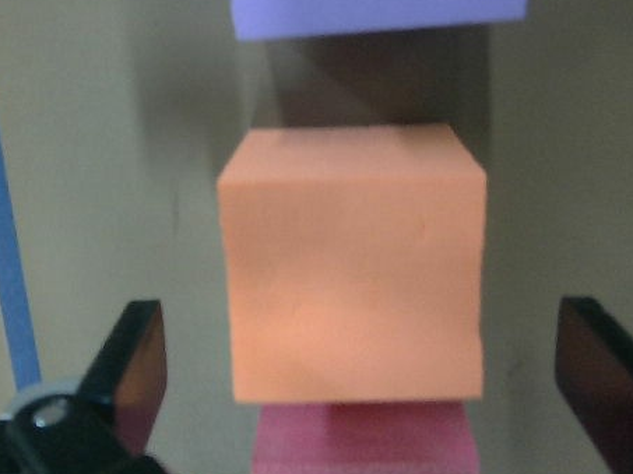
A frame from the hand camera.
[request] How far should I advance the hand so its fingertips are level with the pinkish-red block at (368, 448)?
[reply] 0.4in.
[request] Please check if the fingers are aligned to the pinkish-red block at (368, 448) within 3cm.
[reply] No.
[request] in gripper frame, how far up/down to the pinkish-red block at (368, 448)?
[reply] 1.7in down.
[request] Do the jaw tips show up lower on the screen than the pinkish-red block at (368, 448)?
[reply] No.
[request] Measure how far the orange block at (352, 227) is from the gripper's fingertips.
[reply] 1.0in.
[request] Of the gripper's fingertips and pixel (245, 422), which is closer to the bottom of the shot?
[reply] Pixel (245, 422).
